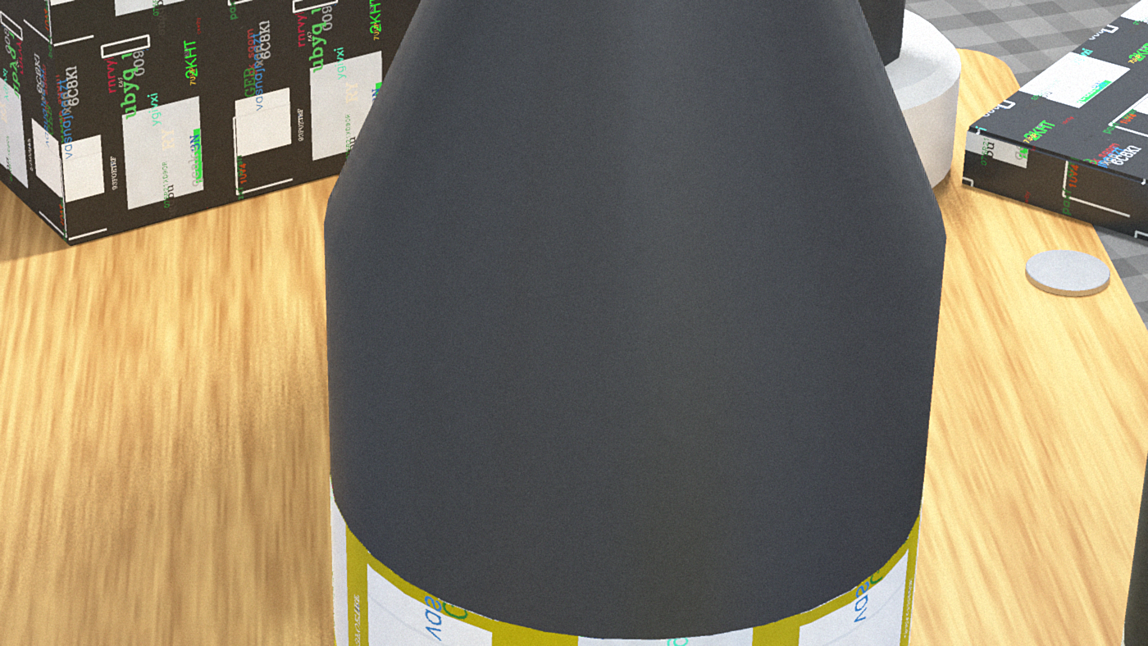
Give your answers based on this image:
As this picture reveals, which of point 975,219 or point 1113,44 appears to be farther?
point 1113,44

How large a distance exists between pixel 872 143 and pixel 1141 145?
442 millimetres

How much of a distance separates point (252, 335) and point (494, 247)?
1.249ft

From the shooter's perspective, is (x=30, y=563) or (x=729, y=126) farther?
(x=30, y=563)

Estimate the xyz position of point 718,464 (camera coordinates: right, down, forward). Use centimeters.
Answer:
(1.6, 1.6, 33.2)

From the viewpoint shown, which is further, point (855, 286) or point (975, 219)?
point (975, 219)

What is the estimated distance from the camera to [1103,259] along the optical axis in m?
0.743

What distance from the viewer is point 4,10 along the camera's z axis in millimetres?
732

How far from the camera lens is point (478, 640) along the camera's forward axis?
0.348 meters

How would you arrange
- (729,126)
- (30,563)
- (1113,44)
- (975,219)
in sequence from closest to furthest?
(729,126) → (30,563) → (975,219) → (1113,44)

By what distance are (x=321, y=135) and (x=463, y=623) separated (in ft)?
1.413

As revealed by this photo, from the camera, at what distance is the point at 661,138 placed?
32.2 centimetres

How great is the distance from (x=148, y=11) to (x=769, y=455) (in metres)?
0.418

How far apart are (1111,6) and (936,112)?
15.2 cm

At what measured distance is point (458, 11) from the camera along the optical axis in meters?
0.331

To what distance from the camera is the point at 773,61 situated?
325 millimetres

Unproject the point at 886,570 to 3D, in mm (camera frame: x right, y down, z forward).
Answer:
(38, 30, 358)

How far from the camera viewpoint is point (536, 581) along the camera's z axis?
340 millimetres

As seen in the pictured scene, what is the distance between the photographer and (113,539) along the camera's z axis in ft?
2.050

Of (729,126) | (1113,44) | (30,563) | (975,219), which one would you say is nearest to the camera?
(729,126)

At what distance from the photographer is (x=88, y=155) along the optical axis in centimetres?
72.9

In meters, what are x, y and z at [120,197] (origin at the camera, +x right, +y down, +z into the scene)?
(-0.115, -0.032, 0.740)

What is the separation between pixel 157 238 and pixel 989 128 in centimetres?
21.9
